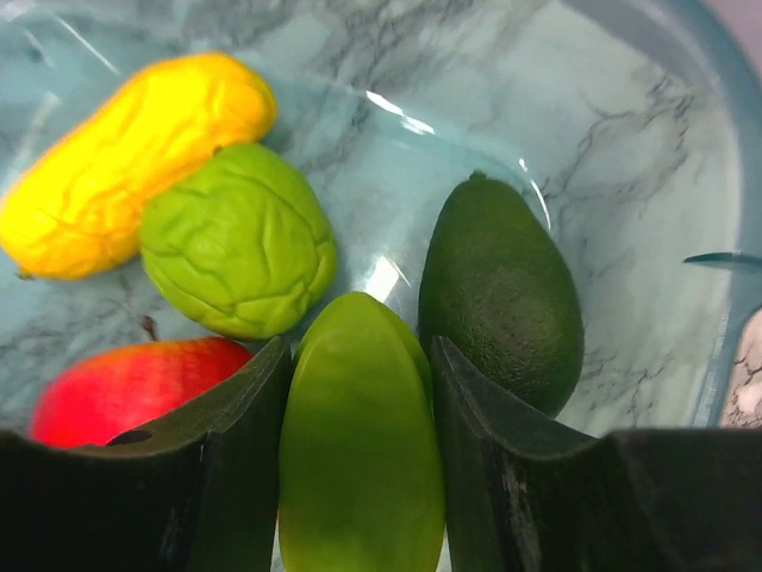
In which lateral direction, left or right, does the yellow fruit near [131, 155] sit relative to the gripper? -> With the gripper as reference, the yellow fruit near [131, 155] sits to the left.
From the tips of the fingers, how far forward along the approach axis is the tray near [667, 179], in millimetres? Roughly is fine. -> Moving straight along its axis, the tool tip reaches the level of the tray near [667, 179] after 92 mm.
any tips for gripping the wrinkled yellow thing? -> grip across its narrow middle, gently
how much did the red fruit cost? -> Can't tell, there's no price visible in the photo.
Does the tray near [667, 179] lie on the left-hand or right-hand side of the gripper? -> The tray near [667, 179] lies to the gripper's right.
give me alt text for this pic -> A black gripper around a light green fruit-like object, with yellow, green, red and dark green ones in a clear container.
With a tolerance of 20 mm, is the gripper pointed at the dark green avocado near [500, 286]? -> no
